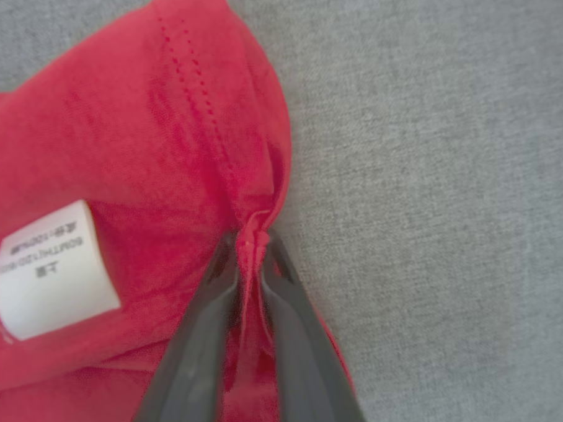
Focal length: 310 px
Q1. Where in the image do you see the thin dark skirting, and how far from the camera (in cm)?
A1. I don't see any thin dark skirting in this image.

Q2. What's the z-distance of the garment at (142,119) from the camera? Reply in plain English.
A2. About 8.3 centimetres.

